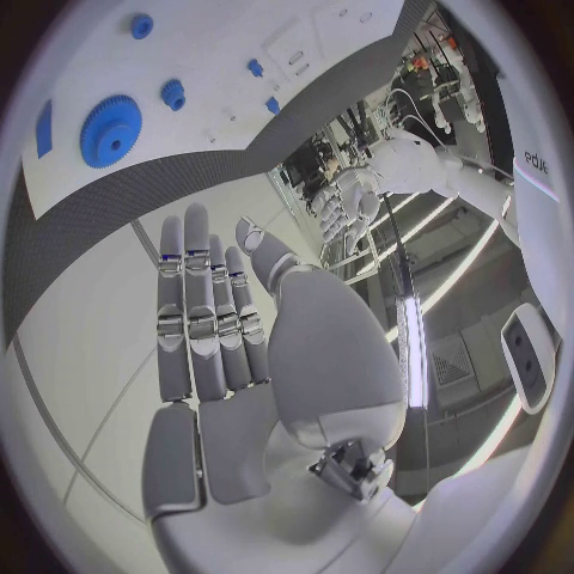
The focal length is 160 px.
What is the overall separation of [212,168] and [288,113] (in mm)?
215

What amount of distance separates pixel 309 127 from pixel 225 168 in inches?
13.46

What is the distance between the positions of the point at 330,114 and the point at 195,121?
53.0cm

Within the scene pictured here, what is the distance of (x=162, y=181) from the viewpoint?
21.4 cm

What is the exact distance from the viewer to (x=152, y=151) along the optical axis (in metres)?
0.141

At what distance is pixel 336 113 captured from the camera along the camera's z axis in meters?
0.460

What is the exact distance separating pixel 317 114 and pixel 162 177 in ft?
1.554

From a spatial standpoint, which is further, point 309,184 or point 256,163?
point 309,184

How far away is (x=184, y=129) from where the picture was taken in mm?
155

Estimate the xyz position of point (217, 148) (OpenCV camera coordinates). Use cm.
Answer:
(-12.9, -22.1, 26.2)

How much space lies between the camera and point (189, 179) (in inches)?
11.32

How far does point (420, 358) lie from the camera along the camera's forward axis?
488mm

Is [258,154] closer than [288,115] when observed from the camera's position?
No

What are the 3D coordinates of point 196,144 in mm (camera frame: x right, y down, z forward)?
(-138, -187, 202)

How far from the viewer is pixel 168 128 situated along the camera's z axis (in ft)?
0.432

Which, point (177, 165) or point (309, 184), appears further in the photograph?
point (309, 184)

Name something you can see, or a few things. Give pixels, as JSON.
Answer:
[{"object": "gear", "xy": [110, 130]}]

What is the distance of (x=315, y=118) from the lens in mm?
425
